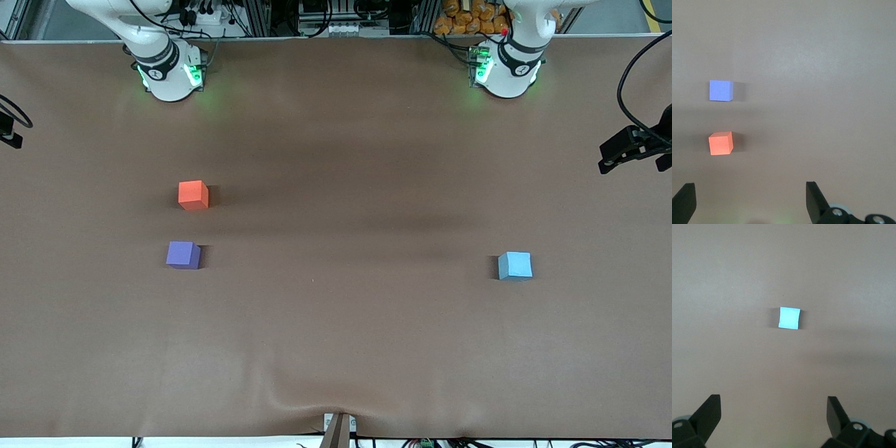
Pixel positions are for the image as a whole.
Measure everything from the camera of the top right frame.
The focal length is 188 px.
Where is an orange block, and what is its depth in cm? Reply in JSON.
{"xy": [721, 143], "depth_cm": 59.2}
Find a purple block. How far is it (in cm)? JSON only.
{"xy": [721, 90], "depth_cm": 55.5}
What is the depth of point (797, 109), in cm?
62.0
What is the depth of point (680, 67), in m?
0.609
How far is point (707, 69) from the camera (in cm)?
60.7
